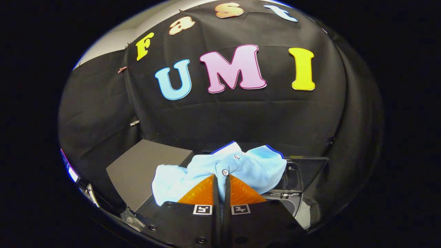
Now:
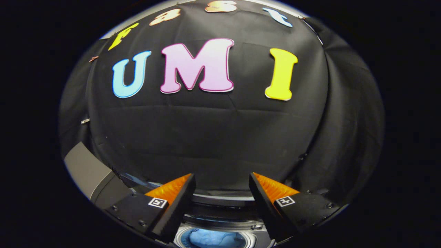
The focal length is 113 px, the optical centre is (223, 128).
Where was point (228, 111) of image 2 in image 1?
[266, 103]
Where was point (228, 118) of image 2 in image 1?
[266, 108]
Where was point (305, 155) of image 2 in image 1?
[333, 138]
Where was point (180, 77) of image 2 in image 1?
[223, 80]
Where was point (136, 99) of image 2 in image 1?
[187, 99]
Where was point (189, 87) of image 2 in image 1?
[232, 87]
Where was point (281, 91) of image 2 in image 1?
[305, 83]
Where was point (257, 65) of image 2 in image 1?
[282, 64]
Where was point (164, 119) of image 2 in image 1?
[215, 113]
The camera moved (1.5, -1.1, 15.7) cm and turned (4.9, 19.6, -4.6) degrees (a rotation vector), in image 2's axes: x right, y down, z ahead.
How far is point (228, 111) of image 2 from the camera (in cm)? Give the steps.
In image 1: (266, 103)
Lens distortion: too large to triangulate
Depth by eye ≈ 53.9 cm
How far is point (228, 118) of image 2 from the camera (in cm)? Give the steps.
In image 1: (266, 108)
Lens distortion: too large to triangulate
Depth by eye ≈ 55.3 cm
